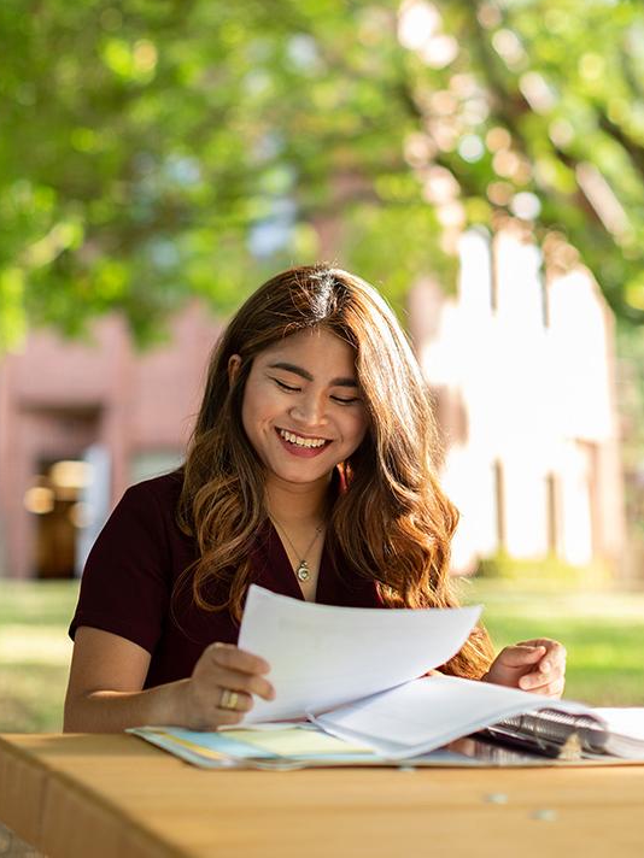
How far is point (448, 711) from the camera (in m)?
2.129
